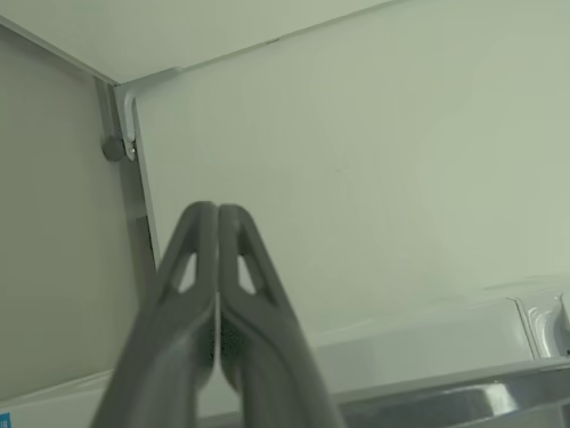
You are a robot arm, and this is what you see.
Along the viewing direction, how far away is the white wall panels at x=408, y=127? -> roughly 111.8 centimetres
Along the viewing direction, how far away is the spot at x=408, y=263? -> roughly 108.9 centimetres
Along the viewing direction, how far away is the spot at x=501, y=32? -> roughly 110.2 centimetres
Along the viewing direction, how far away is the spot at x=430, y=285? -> roughly 107.6 centimetres
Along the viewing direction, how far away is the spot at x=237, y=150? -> roughly 118.9 centimetres
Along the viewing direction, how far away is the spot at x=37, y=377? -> roughly 88.0 centimetres
